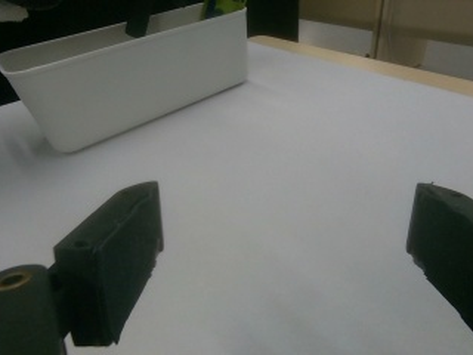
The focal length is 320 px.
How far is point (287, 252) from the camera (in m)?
0.22
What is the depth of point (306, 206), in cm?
25.5
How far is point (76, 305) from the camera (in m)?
0.06
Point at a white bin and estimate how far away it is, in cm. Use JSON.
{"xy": [99, 80], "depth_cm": 32.5}
